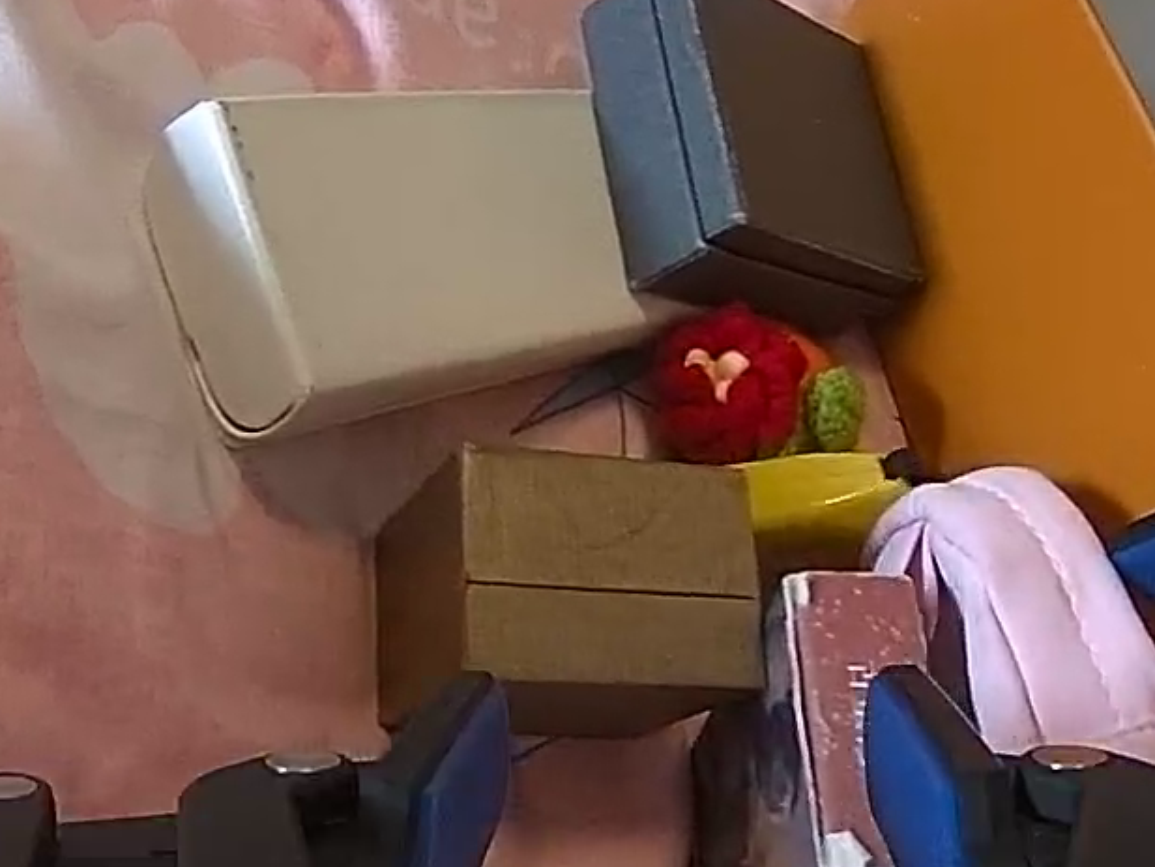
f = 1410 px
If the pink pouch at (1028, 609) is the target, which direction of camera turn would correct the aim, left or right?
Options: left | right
right

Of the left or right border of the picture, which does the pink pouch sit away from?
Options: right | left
left

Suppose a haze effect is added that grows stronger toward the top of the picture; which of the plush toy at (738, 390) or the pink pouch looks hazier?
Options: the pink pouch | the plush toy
the plush toy

